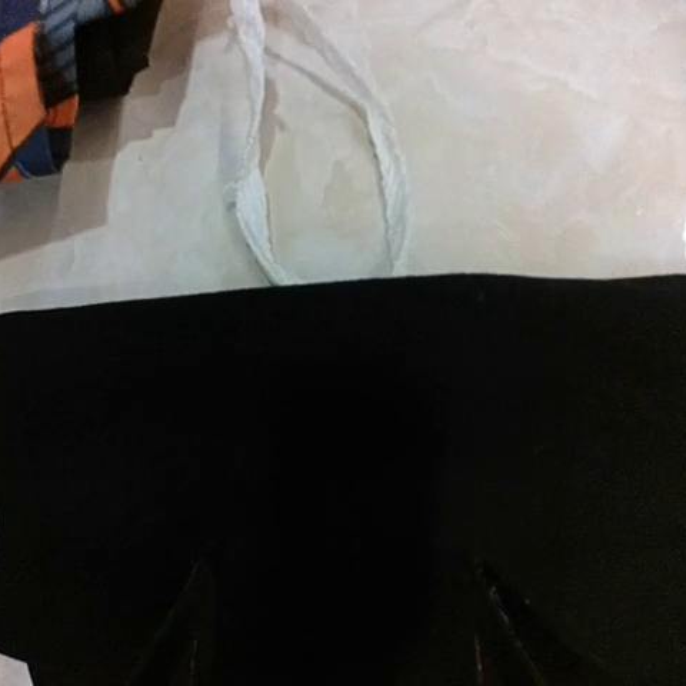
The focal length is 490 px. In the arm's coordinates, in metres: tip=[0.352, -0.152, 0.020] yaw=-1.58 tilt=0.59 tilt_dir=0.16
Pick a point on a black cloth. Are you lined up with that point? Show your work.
Black cloth: pixel (380, 430)
Spot straight below the gripper: (341, 568)
Gap right in the image: about 0.009 m
Gap up in the image: about 0.033 m
Image right, in the arm's axes = (cos(yaw), sin(yaw)) = (cos(-1.58), sin(-1.58)) = (-0.009, -1.000)
Image up, in the arm's axes = (-sin(yaw), cos(yaw)) = (1.000, -0.009)
Move = gap right * image right + gap up * image up = 0.009 * (-0.009, -1.000) + 0.033 * (1.000, -0.009) = (0.033, -0.009) m
New position = tip + move = (0.352, -0.152) + (0.033, -0.009) = (0.385, -0.161) m
Distance to move = sqrt(0.033^2 + (-0.009)^2) = 0.034 m
Lined up (within 0.02 m)? 0.034 >= 0.02, so no
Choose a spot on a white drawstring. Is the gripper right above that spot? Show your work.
White drawstring: pixel (252, 209)
Spot straight below the gripper: (341, 568)
Gap right in the image: about -0.025 m
Gap up in the image: about 0.091 m
Image right, in the arm's axes = (cos(yaw), sin(yaw)) = (cos(-1.58), sin(-1.58)) = (-0.009, -1.000)
Image up, in the arm's axes = (-sin(yaw), cos(yaw)) = (1.000, -0.009)
Move = gap right * image right + gap up * image up = -0.025 * (-0.009, -1.000) + 0.091 * (1.000, -0.009) = (0.091, 0.024) m
New position = tip + move = (0.352, -0.152) + (0.091, 0.024) = (0.443, -0.128) m
Distance to move = sqrt(0.091^2 + 0.024^2) = 0.094 m
Lined up (within 0.02 m)? 0.094 >= 0.02, so no
